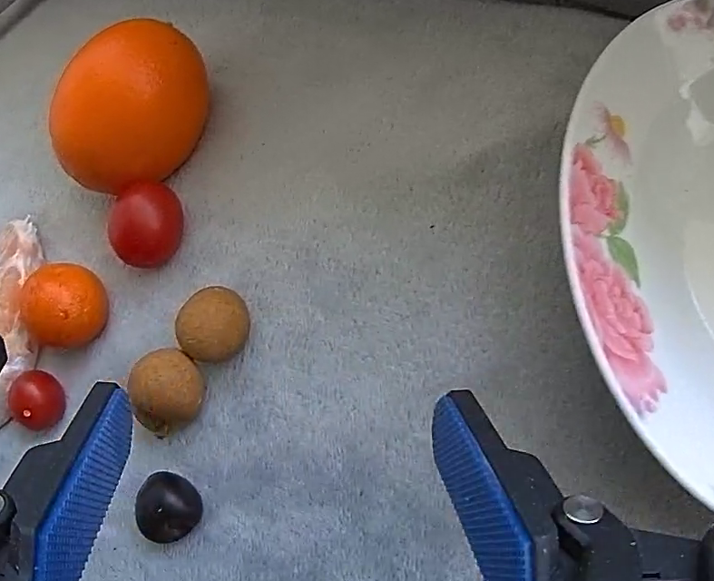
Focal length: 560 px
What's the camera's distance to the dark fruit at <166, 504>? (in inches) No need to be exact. 6 inches.
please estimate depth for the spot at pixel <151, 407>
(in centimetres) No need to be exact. 17 centimetres.
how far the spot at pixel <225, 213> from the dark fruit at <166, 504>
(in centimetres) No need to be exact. 11 centimetres.
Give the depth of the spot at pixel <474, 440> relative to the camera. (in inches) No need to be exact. 4 inches.
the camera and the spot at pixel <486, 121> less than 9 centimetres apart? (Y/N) N.
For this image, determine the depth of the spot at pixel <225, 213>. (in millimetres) 209 millimetres.
